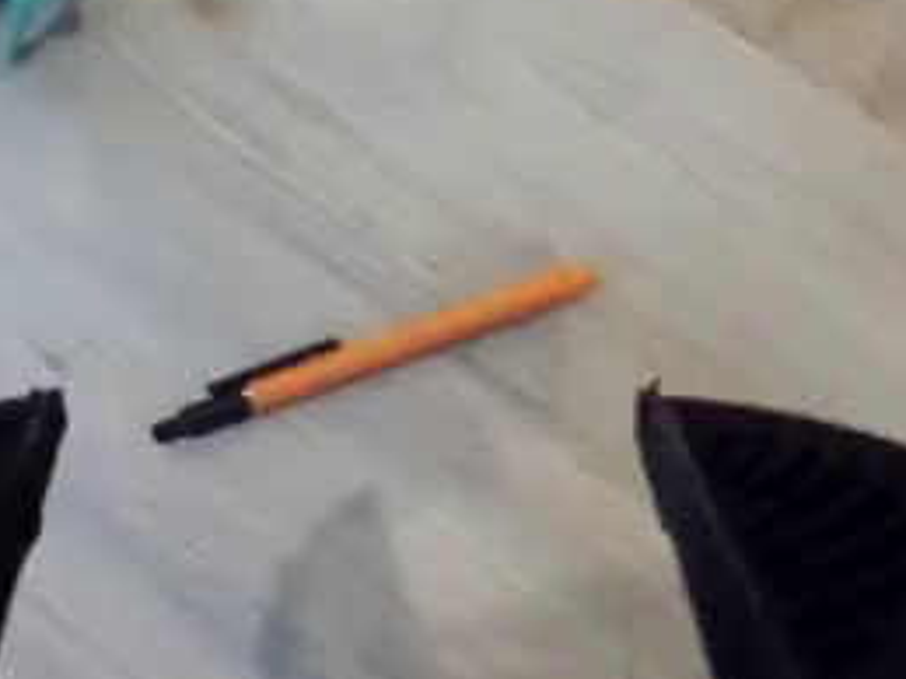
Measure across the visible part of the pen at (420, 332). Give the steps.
True size ≈ 14.5 cm
Endpoints: (151, 430), (592, 270)
Size in pixels = sqrt((592 - 151)^2 + (430 - 270)^2) = 469 px
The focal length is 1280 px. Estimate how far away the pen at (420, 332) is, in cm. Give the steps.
Distance from the camera = focal length * true size / size in pixels = 1280 * 14.5 / 469 = 39.6 cm
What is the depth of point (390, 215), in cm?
40.9
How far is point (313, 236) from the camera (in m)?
0.411
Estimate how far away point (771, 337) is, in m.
0.387
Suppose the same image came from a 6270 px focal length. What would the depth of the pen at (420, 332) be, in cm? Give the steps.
Distance from the camera = focal length * true size / size in pixels = 6270 * 14.5 / 469 = 193.8 cm
